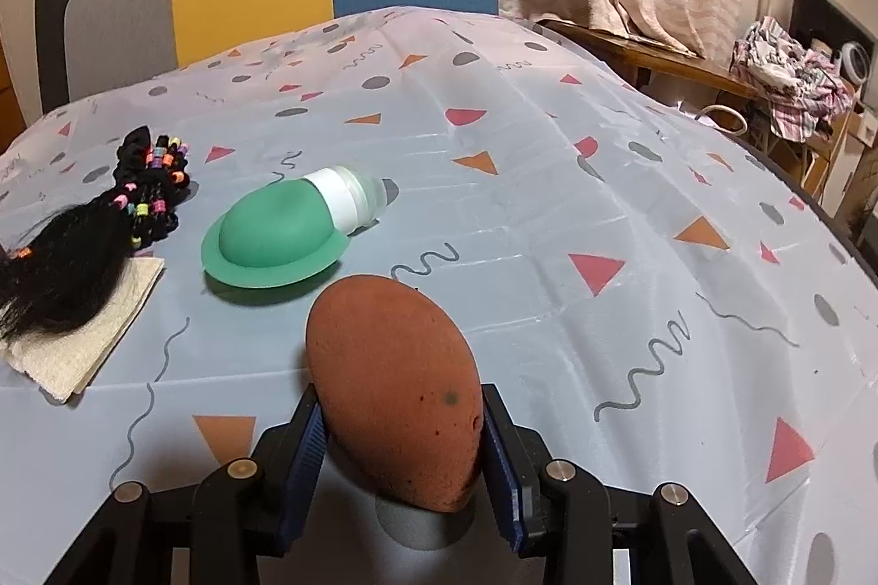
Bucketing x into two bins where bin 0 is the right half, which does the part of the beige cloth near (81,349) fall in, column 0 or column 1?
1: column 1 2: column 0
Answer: 1
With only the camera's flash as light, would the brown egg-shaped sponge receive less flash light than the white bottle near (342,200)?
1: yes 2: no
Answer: 2
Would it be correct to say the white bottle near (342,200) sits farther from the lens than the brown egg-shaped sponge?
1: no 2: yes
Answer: 2
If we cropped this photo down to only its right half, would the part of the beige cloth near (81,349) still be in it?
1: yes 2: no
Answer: 2
